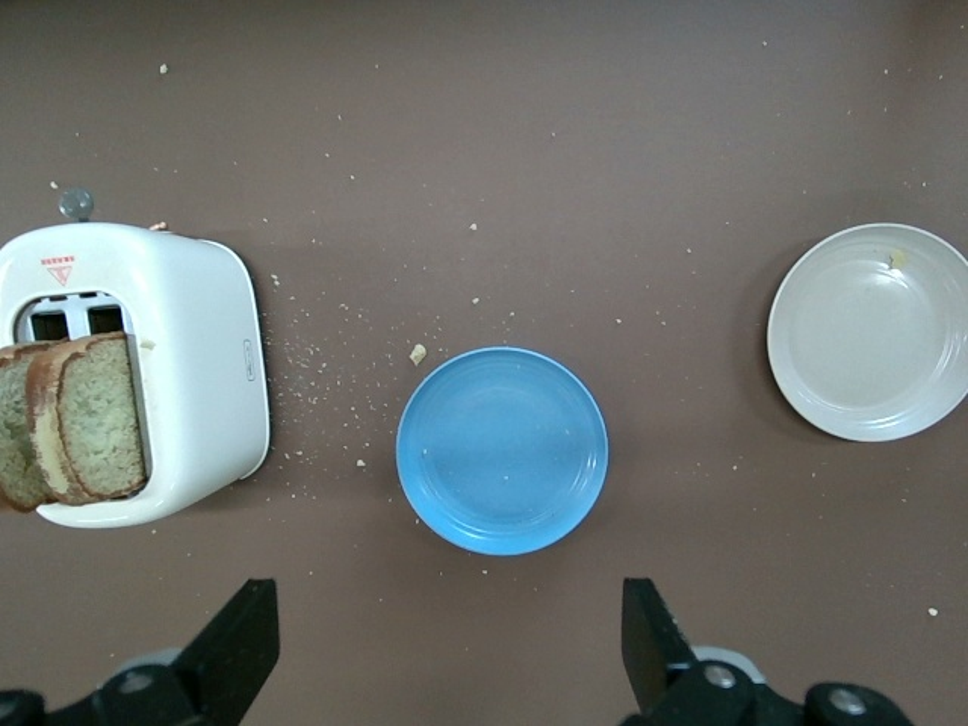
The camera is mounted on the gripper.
Give the lateral move that would center the gripper on the slice seen at <82, 415>. Reply in plain English.
To be in line with the slice seen at <82, 415>, the fingertips should slide 24.8 centimeters left.
With 37 centimeters more along my pointing direction, would I still be short of the slice seen at <82, 415>?
no
On which side, left or right, of the fingers is the white toaster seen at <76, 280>? Reply in plain English.
The white toaster is positioned to the gripper's left.
In a straight line, how far is the blue plate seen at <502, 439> from the fingertips? Reply in plain English.
Straight-line range from the fingertips to the blue plate: 40.0 centimeters.
Up or down from the gripper's aim in the wrist cam: how far to the white toaster? Reply in plain English.
For the arm to point straight at the white toaster, its up/down shift in the gripper's own frame is 10.3 centimeters up.
If the hand keeps moving straight where it points, how far until the fingertips are level with the white toaster? Reply in plain English.
Along the gripper's pointing direction, the white toaster lies ahead of the fingertips by 25.2 centimeters.
